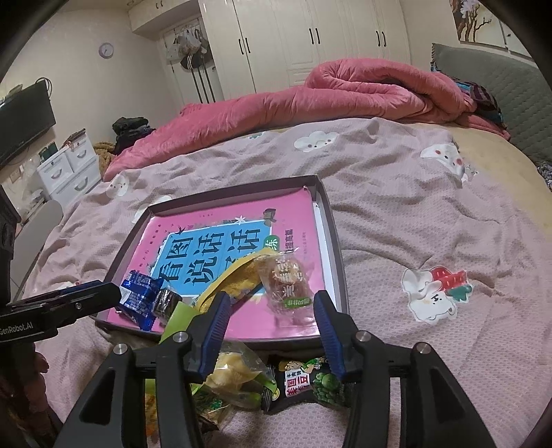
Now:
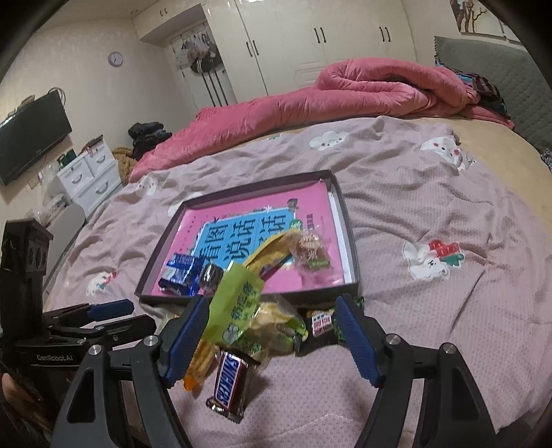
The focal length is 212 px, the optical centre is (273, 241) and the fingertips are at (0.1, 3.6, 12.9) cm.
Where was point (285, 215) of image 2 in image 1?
[260, 229]
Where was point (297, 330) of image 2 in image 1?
[267, 385]
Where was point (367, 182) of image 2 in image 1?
[360, 192]
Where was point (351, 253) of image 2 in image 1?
[338, 281]
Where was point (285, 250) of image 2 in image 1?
[256, 278]
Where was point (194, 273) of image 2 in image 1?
[150, 299]
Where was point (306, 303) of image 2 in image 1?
[279, 350]
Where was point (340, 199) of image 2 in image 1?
[327, 211]
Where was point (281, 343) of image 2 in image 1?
[246, 400]
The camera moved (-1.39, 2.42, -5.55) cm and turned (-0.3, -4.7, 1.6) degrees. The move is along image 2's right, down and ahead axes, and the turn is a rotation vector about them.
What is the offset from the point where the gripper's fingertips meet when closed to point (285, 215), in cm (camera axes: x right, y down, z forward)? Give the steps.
Match in image 1: (260, 229)
Lens distortion: small
With the camera's turn undone = (260, 229) rotated by (0.3, 4.7, -1.6) degrees = (277, 228)
Parallax in y = 228 - 215 = 13 px
Pixels from centre = 228 - 241 = -13 px
Depth = (focal length * move down - pixels from centre * move ahead) / parallax = (212 * 2.42 - (-13) * (-5.55)) / 13 = (513.04 - 72.15) / 13 = 440.89 / 13 = 33.9 cm
Right of the camera = (x - centre x) * depth / focal length = (285 - 273) * 33.9 / 212 = 1.9 cm
Down from the camera = (y - centre y) * depth / focal length = (215 - 241) * 33.9 / 212 = -4.2 cm
Offset = (right, down, depth) - fingertips = (1.9, -4.2, 33.9) - (0.1, 3.6, 12.9) = (1.8, -7.8, 21.0) cm
If I closed now, would that point be between the fingertips? no
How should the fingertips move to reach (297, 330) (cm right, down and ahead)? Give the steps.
Match in image 1: (267, 385)
Lens distortion: too large to triangulate
Depth by eye ~ 19.2 cm
Right of the camera ~ 2.4 cm
Down from the camera ~ 8.7 cm
Offset = (right, down, depth) - fingertips = (2.4, 8.7, 19.2) - (0.1, 3.6, 12.9) = (2.3, 5.1, 6.3) cm
If I closed now, would that point be between the fingertips? no
